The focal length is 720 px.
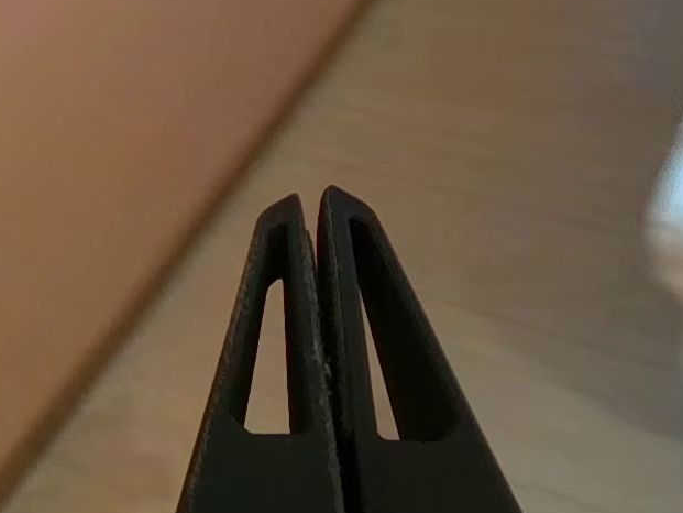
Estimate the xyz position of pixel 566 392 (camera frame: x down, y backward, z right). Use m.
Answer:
(0.157, -0.865, 0.258)

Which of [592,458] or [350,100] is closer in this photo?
[592,458]

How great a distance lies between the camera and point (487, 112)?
1.203m

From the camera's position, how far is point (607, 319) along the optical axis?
92.6 cm

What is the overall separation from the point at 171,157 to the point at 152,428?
35.9cm

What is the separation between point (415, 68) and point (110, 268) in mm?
687

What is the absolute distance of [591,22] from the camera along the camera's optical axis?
1.328 meters

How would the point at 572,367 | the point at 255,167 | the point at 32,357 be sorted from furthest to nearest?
the point at 255,167, the point at 572,367, the point at 32,357

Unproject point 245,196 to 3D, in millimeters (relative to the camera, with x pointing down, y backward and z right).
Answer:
(-95, -1111, -151)

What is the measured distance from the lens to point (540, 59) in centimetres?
127.8

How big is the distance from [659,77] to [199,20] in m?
0.750

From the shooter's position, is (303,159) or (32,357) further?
(303,159)

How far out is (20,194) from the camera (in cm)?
70.6

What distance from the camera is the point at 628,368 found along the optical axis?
0.880 metres

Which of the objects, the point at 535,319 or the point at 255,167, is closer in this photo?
the point at 535,319

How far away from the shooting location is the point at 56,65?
71.1 centimetres

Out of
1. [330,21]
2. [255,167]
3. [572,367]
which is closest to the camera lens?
[572,367]

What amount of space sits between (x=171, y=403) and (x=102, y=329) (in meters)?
0.130

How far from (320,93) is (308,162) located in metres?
0.186

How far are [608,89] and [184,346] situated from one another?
0.794 metres

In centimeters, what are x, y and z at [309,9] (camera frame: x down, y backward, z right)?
(-43.5, -124.9, -5.8)

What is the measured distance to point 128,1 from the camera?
79.3 centimetres

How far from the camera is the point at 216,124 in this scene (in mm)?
1043
